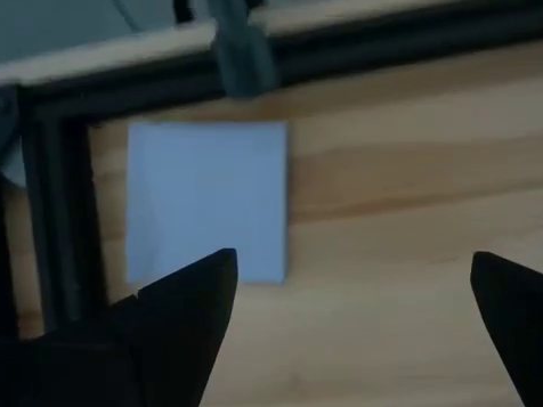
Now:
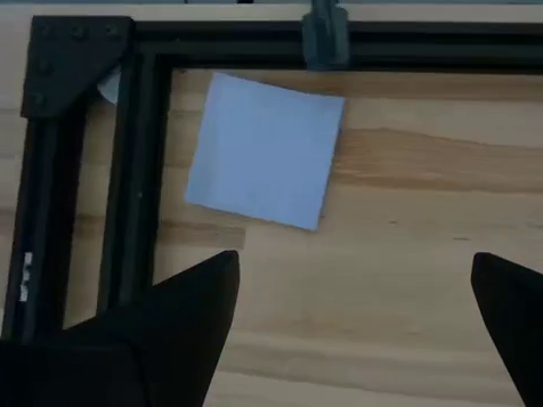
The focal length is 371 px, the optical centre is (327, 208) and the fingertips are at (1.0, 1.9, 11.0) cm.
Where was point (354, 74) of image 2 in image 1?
[290, 91]
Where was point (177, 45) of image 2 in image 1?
[81, 102]
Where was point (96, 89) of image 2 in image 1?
out of view
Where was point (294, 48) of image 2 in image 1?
[212, 80]
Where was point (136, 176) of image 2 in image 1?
[65, 259]
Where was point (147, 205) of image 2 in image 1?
[87, 291]
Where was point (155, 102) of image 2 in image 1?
[69, 171]
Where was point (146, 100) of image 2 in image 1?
[59, 173]
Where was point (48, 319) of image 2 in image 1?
out of view
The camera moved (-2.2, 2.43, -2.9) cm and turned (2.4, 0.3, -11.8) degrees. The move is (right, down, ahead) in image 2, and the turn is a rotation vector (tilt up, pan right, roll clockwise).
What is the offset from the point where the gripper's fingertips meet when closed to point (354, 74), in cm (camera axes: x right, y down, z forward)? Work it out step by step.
Match in image 1: (290, 91)
Lens distortion: small
With the camera's turn undone = (290, 91) rotated by (-2.4, -0.3, 11.8) degrees = (311, 103)
Disparity in x = 311 - 354 = -43 px
Pixels from centre = 311 - 327 = -16 px
Depth = (focal length × move right - pixels from centre × move ahead) / disparity = (371 × (-2.2) - (-16) × (-2.9)) / (-43) = (-816.2 - 46.4) / (-43) = -862.6 / (-43) = 20.1 cm
Right of the camera = (x - centre x) × depth / focal length = (354 - 327) × 20.1 / 371 = 1.5 cm
Down from the camera = (y - centre y) × depth / focal length = (74 - 208) × 20.1 / 371 = -7.3 cm
From the fingertips = (right, down, depth) - fingertips = (1.5, -7.3, 20.1) - (1.0, 1.9, 11.0) = (0.5, -9.2, 9.1) cm
Between the fingers? no
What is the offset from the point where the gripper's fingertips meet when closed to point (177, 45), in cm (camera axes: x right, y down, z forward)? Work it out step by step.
Match in image 1: (81, 102)
Lens distortion: small
With the camera's turn undone = (81, 102) rotated by (-2.4, -0.3, 11.8) degrees = (107, 71)
Disparity in x = 107 - 177 = -70 px
Pixels from centre = 107 - 327 = -220 px
Depth = (focal length × move right - pixels from centre × move ahead) / disparity = (371 × (-2.2) - (-220) × (-2.9)) / (-70) = (-816.2 - 638) / (-70) = -1454.2 / (-70) = 20.8 cm
Right of the camera ≈ -8.5 cm
Down from the camera ≈ -9.2 cm
From the fingertips = (right, down, depth) - fingertips = (-8.5, -9.2, 20.8) - (1.0, 1.9, 11.0) = (-9.5, -11.1, 9.8) cm
Between the fingers? no
